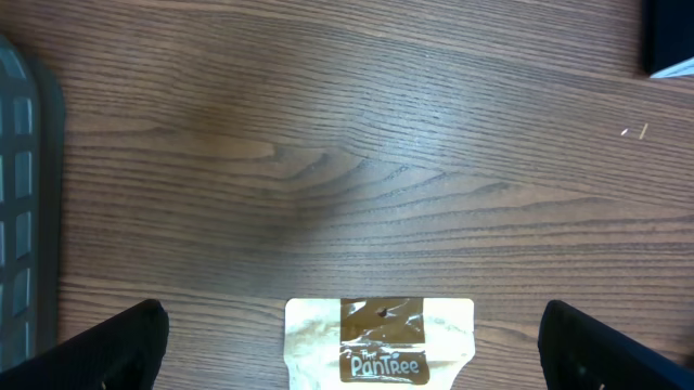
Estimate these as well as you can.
Along the camera's viewing axis, the spot at pixel <282, 340> is 290 mm out.
Measured from the camera, the spot at pixel <435, 297> is 294 mm away.
The depth of the spot at pixel <249, 286> is 279 mm.
The depth of the spot at pixel <547, 278> is 299 mm.
The spot at pixel <633, 89> lies at roughly 276 mm from the camera.
Seen from the camera, the spot at pixel <462, 217> lies at a depth of 283 mm.
The range from the camera to the spot at pixel <213, 232> is 269 mm.
The distance of the spot at pixel <462, 217> from the spot at pixel <282, 340> is about 179 mm.
